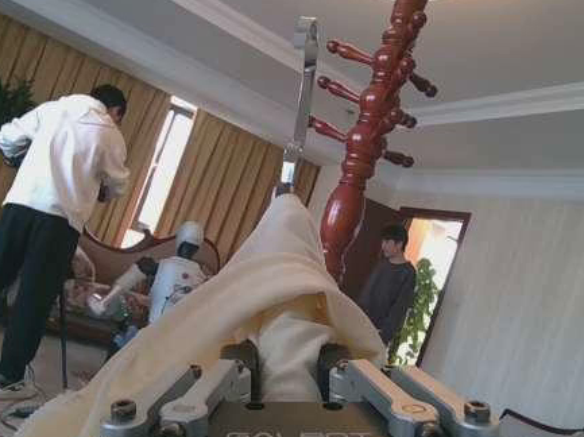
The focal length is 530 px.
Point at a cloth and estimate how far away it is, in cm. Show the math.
Pixel: (74, 146)
Opposite edges: (56, 101), (71, 224)
Size in pixels = sqrt((71 - 56)^2 + (224 - 101)^2) = 124 px
Physical size ≈ 61.2 cm
Depth = focal length * physical size / size in pixels = 530 * 61.2 / 124 = 261.6 cm
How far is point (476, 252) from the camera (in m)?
4.62
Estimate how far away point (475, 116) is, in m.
3.69
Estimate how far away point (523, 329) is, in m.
3.98
